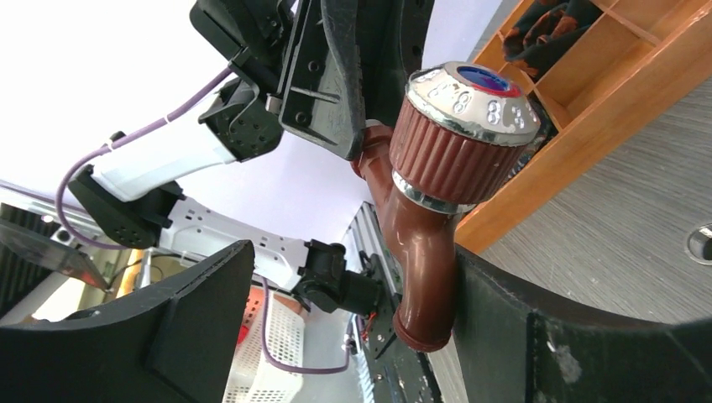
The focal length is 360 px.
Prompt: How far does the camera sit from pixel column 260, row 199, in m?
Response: 0.830 m

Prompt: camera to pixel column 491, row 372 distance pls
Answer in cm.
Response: 9.5 cm

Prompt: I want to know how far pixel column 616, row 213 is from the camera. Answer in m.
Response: 0.287 m

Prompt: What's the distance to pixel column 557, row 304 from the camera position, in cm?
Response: 8.1 cm

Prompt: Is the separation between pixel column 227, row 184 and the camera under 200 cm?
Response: yes

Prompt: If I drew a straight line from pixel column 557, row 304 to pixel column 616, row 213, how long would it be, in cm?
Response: 26.5 cm

